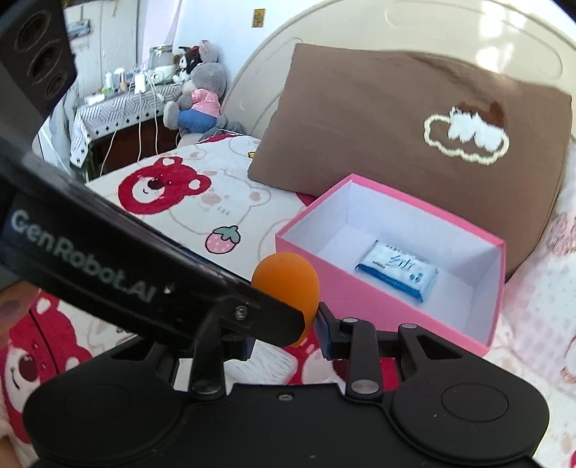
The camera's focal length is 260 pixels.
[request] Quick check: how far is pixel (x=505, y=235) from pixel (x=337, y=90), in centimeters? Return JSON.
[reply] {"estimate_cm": 41.1}
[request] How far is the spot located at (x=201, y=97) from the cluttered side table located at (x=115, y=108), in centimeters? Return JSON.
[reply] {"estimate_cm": 38.4}
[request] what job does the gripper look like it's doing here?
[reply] probably packing or unpacking a box
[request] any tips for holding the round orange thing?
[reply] grip it gently so it doesn't slip or roll away
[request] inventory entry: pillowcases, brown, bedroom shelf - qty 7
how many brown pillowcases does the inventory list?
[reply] the inventory lists 7 brown pillowcases.
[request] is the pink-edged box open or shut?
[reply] open at the top
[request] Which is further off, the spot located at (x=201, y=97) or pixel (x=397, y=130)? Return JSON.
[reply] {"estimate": "spot located at (x=201, y=97)"}
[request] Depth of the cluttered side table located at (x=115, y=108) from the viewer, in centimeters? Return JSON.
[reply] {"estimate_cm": 84.5}
